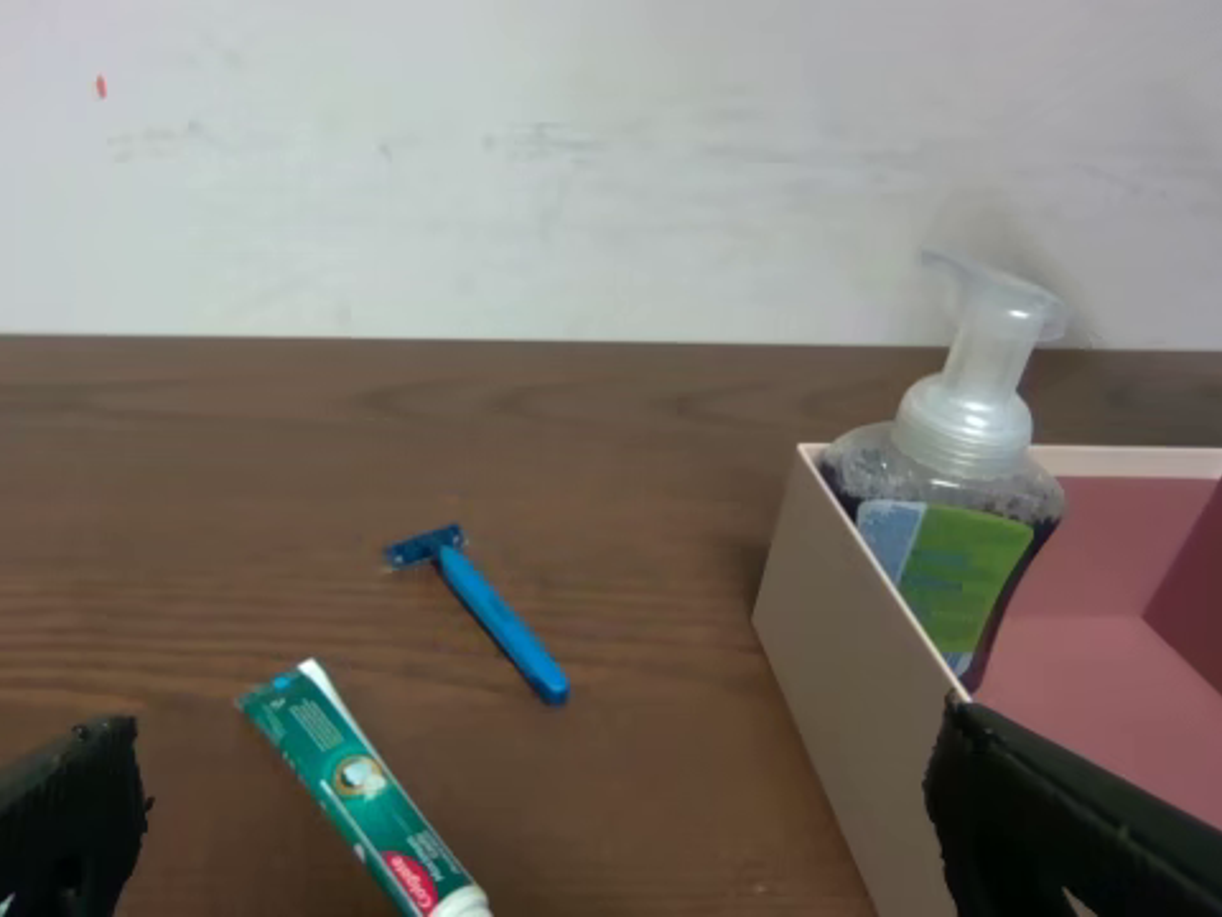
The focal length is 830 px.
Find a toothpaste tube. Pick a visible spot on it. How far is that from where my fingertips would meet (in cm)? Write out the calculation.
Where the fingertips would meet: at (510, 752), depth ≈ 9.5 cm
Toothpaste tube: at (296, 709), depth ≈ 29.9 cm
Forward = object depth − fingertip depth = 29.9 − 9.5 = 20.4 cm
Right of the fingertips ≈ -7.9 cm
Down from the fingertips ≈ 5.7 cm
Distance = √(forward² + right² + down²) = √(20.4² + (-7.9)² + 5.7²) = 22.6 cm
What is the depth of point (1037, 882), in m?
0.068
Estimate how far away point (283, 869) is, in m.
0.260
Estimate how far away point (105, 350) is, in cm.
57.4
